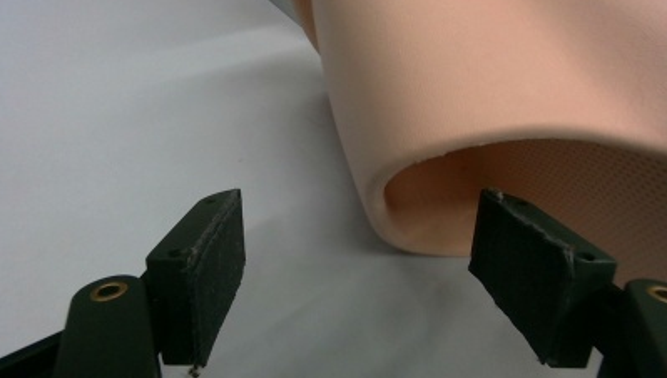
**Is point 300,132 nearer the camera than point 159,213, or is it the reverse? Reply in plain English.**
Measured from the camera, the closer of point 300,132 and point 159,213 is point 159,213.

**Between point 159,213 and point 256,169, what's the distance? Roughly is fine. Reply in plain English.**
Point 159,213 and point 256,169 are 4 cm apart.

**Length of the straight line joining point 136,295 and point 218,114? Roughly is fine. Reply in plain English.**
Straight-line distance, point 136,295 to point 218,114: 14 cm.

**What's the as-the-crow-flies distance from point 216,365 to point 300,132? Roughly is fine. Reply in plain English.**
The vector from point 216,365 to point 300,132 has a length of 11 cm.

